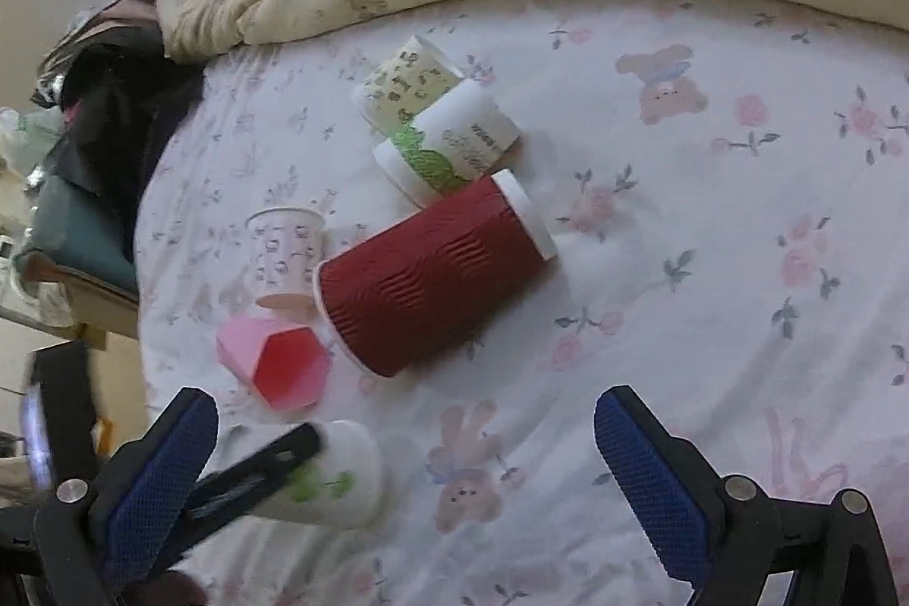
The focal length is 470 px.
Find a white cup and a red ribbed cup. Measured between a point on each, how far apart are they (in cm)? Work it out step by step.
White cup: pixel (287, 236), depth ≈ 36.5 cm
Red ribbed cup: pixel (413, 290), depth ≈ 24.9 cm
Offset across the image ≈ 10.5 cm
Depth offset = 36.5 - 24.9 = 11.6 cm
Straight-line distance = sqrt(offset across the image^2 + depth offset^2) = sqrt(10.5^2 + 11.6^2) = 15.6 cm
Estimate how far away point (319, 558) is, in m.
0.282
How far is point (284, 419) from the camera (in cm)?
35.9
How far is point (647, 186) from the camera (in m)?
0.236
